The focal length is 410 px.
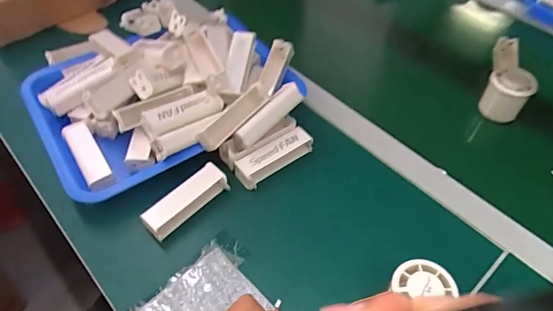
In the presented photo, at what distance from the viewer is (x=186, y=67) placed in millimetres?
541

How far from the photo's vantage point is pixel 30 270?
1072mm

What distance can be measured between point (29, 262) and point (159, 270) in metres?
0.82

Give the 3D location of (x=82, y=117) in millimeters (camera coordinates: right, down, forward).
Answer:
(-250, -49, 522)

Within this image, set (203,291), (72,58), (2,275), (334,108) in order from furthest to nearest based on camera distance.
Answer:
1. (2,275)
2. (334,108)
3. (72,58)
4. (203,291)

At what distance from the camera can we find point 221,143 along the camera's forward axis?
0.50 meters

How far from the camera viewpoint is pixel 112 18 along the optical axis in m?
0.67

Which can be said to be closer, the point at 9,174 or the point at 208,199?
the point at 208,199

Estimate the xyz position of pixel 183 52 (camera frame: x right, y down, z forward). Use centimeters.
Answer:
(-12.3, -13.6, 53.7)

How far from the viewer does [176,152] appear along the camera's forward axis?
1.589 feet

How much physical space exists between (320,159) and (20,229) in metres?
0.96

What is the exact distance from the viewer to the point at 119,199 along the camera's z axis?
46.0 cm

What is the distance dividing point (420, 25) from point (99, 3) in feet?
2.55

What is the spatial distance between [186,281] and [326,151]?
0.23 metres

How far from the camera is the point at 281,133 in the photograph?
52.2 centimetres

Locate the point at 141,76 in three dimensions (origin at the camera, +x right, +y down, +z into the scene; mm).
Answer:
(-166, -97, 501)

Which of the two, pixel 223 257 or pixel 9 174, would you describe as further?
pixel 9 174

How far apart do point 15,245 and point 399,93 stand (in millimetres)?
1222

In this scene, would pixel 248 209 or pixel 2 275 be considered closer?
pixel 248 209

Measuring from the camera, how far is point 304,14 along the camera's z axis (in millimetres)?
1077

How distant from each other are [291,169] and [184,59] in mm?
203

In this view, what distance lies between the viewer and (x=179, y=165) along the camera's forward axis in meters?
0.48

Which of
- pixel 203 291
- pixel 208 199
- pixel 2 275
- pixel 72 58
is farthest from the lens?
pixel 2 275
